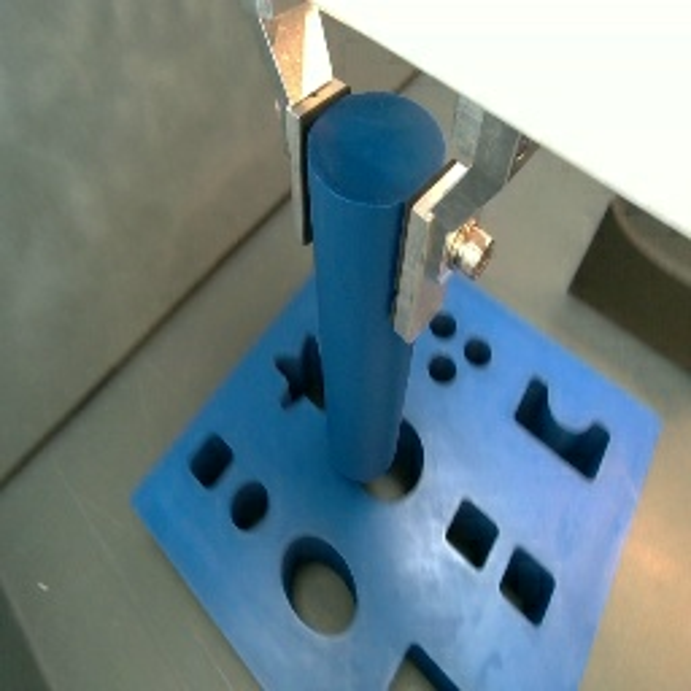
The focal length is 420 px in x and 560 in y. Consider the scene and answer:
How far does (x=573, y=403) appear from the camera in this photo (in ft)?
0.858

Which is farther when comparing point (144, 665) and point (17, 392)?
point (17, 392)

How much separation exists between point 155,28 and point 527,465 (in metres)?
0.374

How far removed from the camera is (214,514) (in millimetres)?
241

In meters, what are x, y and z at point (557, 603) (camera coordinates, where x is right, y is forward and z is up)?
(0.112, 0.213, -0.097)

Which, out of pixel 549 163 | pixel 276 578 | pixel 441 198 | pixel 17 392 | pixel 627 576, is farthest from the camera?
pixel 549 163

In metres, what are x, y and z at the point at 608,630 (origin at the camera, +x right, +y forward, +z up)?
(0.164, 0.254, -0.128)

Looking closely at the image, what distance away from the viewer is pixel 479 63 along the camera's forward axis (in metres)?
0.077

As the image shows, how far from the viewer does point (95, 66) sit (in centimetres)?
32.2

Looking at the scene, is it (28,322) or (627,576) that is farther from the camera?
(28,322)

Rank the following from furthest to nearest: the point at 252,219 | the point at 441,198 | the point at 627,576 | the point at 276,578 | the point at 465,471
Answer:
the point at 252,219 > the point at 627,576 > the point at 465,471 > the point at 276,578 > the point at 441,198

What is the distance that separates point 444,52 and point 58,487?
337 millimetres

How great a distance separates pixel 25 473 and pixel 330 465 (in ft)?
0.769

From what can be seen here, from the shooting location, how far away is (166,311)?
353 mm

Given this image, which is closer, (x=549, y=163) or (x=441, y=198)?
(x=441, y=198)

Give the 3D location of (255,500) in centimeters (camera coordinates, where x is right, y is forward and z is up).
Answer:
(-5.1, 26.1, -7.1)

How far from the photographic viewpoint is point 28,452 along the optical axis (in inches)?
12.09

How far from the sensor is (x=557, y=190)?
415 millimetres

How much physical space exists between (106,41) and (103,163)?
2.80 inches

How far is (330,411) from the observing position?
0.656 ft

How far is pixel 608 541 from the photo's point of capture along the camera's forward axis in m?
0.225

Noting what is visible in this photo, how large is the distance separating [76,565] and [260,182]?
27.3 centimetres

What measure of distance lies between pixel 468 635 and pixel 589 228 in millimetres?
315
